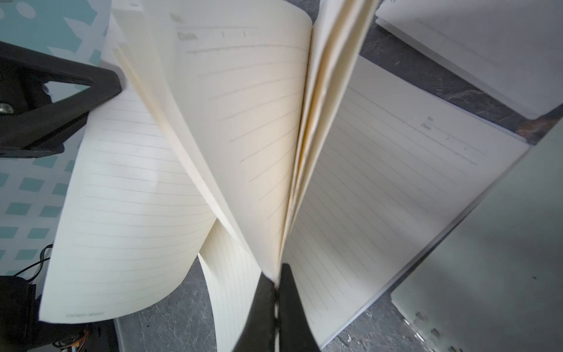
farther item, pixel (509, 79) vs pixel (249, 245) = pixel (509, 79)
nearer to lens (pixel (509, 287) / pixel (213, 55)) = pixel (213, 55)
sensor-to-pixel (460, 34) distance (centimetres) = 16.1
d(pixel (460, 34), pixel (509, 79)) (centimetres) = 5.2
